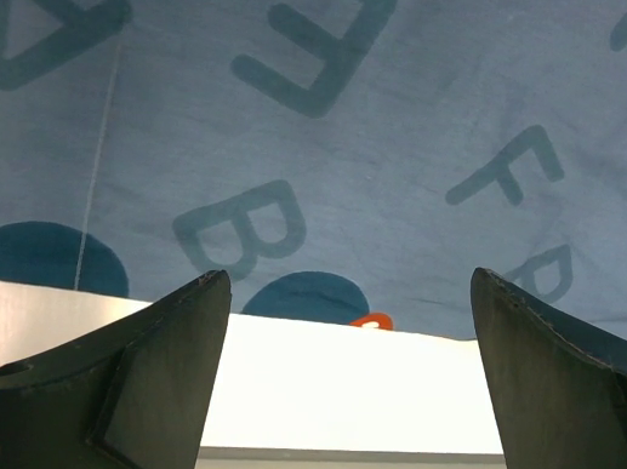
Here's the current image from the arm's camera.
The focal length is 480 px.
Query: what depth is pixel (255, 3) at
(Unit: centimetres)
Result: Somewhere near 16.6 centimetres.
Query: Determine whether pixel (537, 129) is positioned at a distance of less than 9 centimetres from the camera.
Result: No.
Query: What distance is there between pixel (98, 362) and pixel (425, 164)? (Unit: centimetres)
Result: About 16.9 centimetres apart.
